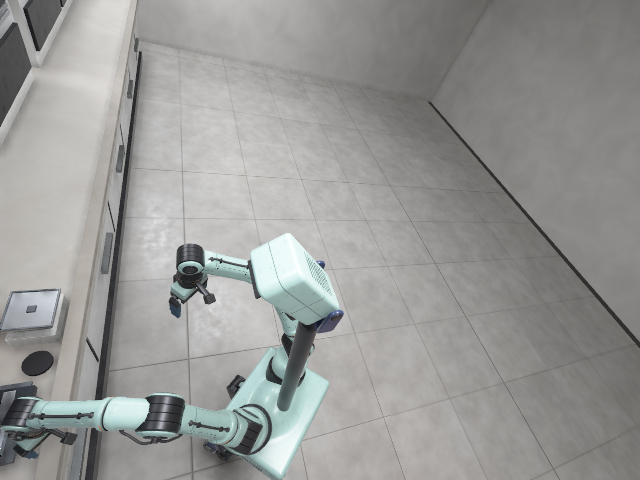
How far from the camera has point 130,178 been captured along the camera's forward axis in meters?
2.782

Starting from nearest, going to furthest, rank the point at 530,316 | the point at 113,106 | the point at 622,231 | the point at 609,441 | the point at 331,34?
the point at 113,106 → the point at 609,441 → the point at 530,316 → the point at 622,231 → the point at 331,34

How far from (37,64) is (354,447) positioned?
3093mm

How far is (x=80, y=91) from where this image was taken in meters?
1.988

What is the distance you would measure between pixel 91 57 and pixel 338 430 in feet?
9.981

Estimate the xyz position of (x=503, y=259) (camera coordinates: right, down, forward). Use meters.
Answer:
(2.159, 0.229, 3.760)

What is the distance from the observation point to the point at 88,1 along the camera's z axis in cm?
277.0

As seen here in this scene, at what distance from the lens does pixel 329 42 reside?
16.471ft

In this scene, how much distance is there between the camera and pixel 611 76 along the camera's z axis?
3.771 meters

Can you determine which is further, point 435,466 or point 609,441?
point 609,441

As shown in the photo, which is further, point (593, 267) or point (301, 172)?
point (593, 267)

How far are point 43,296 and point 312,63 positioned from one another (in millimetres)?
5192

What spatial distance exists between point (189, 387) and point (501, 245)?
12.212 feet

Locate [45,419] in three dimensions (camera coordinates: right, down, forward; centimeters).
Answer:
(-60.0, 39.2, 69.9)

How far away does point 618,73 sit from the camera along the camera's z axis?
371.1cm

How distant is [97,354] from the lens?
1697mm

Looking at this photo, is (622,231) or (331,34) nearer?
(622,231)

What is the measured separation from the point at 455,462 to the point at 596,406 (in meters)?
1.663

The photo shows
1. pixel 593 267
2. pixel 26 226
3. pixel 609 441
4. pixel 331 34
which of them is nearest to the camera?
pixel 26 226

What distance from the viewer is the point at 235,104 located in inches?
160.64

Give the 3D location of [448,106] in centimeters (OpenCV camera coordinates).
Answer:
(242.3, -251.7, 602.5)

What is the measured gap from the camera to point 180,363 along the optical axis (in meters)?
1.979

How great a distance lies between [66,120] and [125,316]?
1.203 metres
